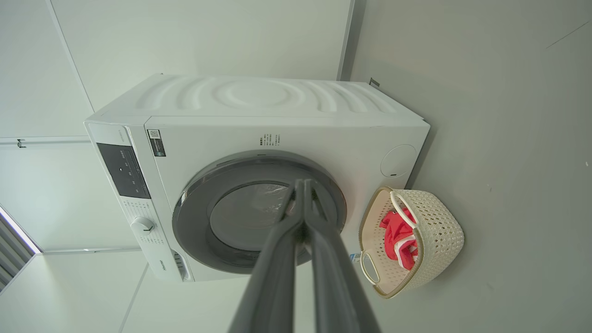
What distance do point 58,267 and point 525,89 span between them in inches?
78.85

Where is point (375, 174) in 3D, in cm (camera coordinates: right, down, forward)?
(20.8, 2.5, 56.7)

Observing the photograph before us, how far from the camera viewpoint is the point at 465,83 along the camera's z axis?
1.615 ft

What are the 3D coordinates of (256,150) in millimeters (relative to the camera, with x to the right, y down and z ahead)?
(-76, -29, 478)

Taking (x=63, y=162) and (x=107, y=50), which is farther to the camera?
(x=63, y=162)

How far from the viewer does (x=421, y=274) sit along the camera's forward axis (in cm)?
44.5

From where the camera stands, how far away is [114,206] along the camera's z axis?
1.119 m

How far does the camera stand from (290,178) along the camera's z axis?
0.502 meters

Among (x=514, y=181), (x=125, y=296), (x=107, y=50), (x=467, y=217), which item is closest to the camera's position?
(x=514, y=181)

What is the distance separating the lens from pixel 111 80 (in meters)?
0.830

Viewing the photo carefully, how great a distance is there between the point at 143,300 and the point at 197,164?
3.549 feet

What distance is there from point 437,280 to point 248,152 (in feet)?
1.824

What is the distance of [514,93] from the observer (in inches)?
15.29

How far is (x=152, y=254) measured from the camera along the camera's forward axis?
60.9 cm

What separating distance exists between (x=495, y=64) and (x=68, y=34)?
3.968 ft

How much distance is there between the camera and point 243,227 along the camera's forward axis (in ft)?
2.188

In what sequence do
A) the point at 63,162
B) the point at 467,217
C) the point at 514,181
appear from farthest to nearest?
1. the point at 63,162
2. the point at 467,217
3. the point at 514,181

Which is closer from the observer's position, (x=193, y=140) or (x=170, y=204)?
(x=193, y=140)

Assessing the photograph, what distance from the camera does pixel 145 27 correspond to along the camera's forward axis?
2.484ft

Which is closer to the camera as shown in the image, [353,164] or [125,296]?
[353,164]

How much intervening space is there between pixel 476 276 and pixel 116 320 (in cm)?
141.7

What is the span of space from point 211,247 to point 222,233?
0.151 feet

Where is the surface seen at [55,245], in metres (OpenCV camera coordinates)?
(-1.322, 0.457, 1.205)
